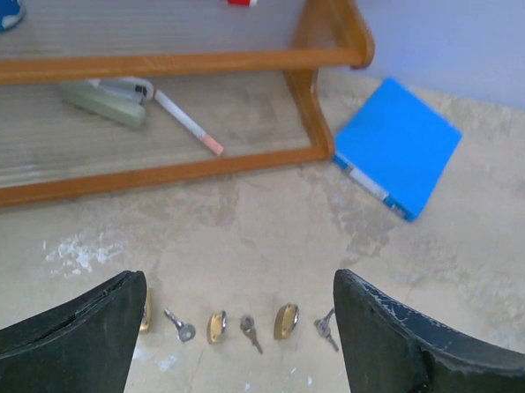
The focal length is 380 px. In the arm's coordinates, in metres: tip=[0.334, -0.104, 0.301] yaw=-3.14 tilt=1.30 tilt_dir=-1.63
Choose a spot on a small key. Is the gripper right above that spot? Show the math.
Small key: at (185, 329)
Going straight down, the gripper lands at: (182, 356)
Offset right in the image ≈ 0.001 m
Offset up in the image ≈ 0.026 m
Image right, in the arm's axes = (cos(yaw), sin(yaw)) = (cos(-3.14), sin(-3.14)) = (-1.000, -0.002)
Image up, in the arm's axes = (-sin(yaw), cos(yaw)) = (0.002, -1.000)
Move = offset right × image right + offset up × image up = 0.001 × (-1.000, -0.002) + 0.026 × (0.002, -1.000) = (-0.001, -0.026) m
Goal = tip + move = (0.334, -0.104) + (-0.001, -0.026) = (0.333, -0.130) m
Length of the move = √((-0.001)² + (-0.026)²) = 0.026 m
Lined up (within 0.02 m)? 0.026 ≥ 0.02, so no
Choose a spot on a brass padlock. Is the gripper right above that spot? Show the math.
Brass padlock: at (287, 317)
Going straight down, the gripper lands at: (182, 356)
Offset right in the image ≈ 0.107 m
Offset up in the image ≈ 0.040 m
Image right, in the arm's axes = (cos(yaw), sin(yaw)) = (cos(-3.14), sin(-3.14)) = (-1.000, -0.002)
Image up, in the arm's axes = (-sin(yaw), cos(yaw)) = (0.002, -1.000)
Move = offset right × image right + offset up × image up = 0.107 × (-1.000, -0.002) + 0.040 × (0.002, -1.000) = (-0.107, -0.040) m
Goal = tip + move = (0.334, -0.104) + (-0.107, -0.040) = (0.227, -0.144) m
Length of the move = √((-0.107)² + (-0.040)²) = 0.114 m
Lined up (within 0.02 m)? 0.114 ≥ 0.02, so no
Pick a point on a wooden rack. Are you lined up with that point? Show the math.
Wooden rack: at (326, 40)
Going straight down, the gripper lands at: (182, 356)
Offset right in the image ≈ 0.128 m
Offset up in the image ≈ 0.348 m
Image right, in the arm's axes = (cos(yaw), sin(yaw)) = (cos(-3.14), sin(-3.14)) = (-1.000, -0.002)
Image up, in the arm's axes = (-sin(yaw), cos(yaw)) = (0.002, -1.000)
Move = offset right × image right + offset up × image up = 0.128 × (-1.000, -0.002) + 0.348 × (0.002, -1.000) = (-0.127, -0.348) m
Goal = tip + move = (0.334, -0.104) + (-0.127, -0.348) = (0.207, -0.452) m
Length of the move = √((-0.127)² + (-0.348)²) = 0.370 m
Lined up (within 0.02 m)? 0.370 ≥ 0.02, so no
